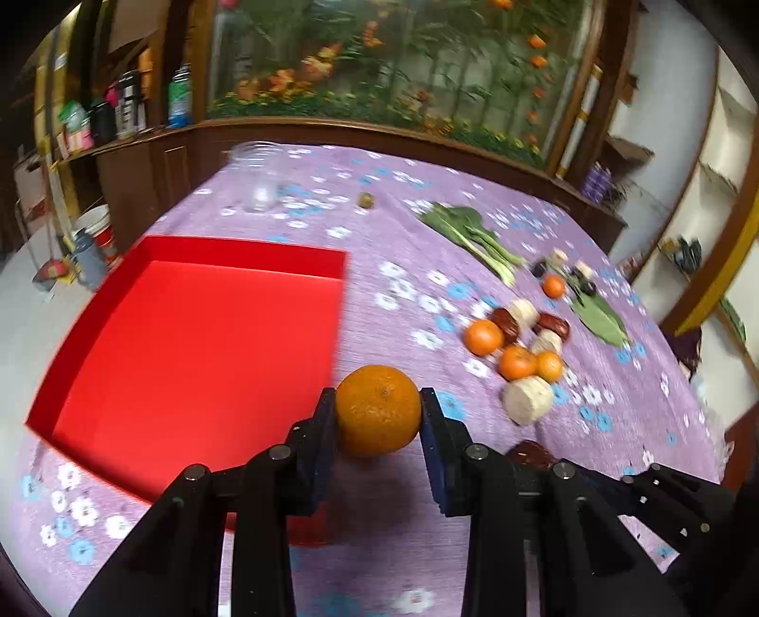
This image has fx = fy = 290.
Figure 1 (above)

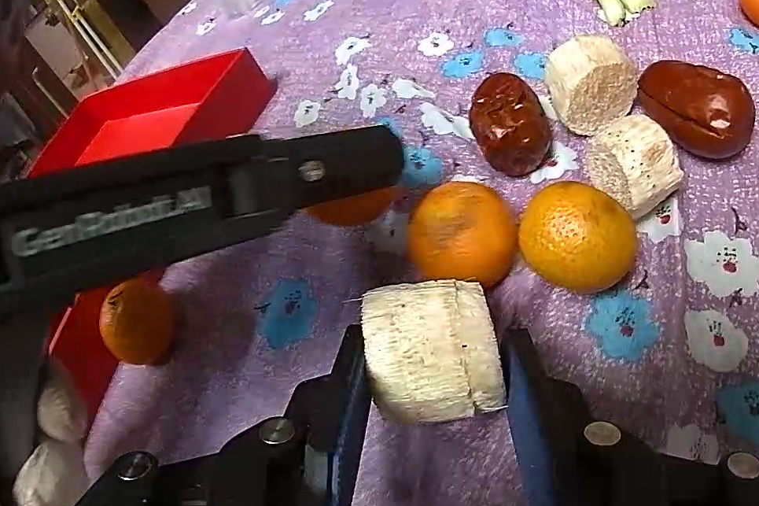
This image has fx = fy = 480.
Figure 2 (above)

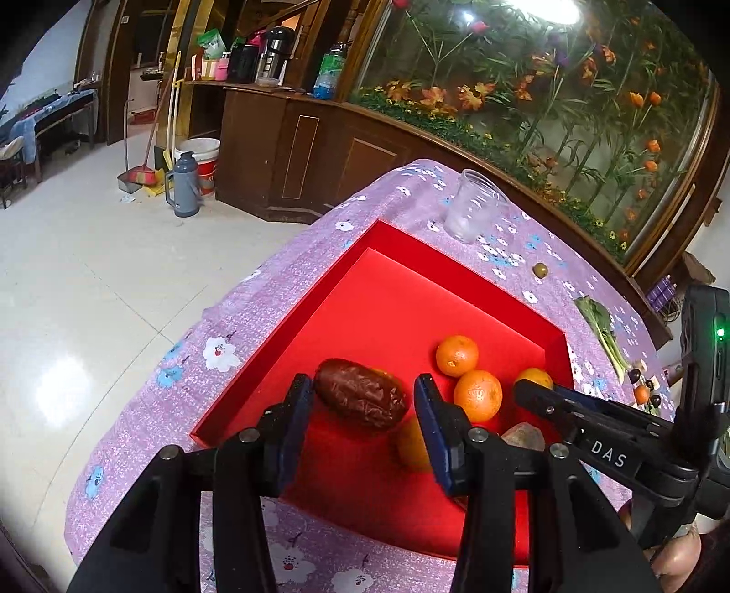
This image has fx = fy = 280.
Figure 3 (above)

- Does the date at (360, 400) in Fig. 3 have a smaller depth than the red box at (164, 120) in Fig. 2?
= Yes
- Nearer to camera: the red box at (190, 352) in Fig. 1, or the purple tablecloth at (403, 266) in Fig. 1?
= red box
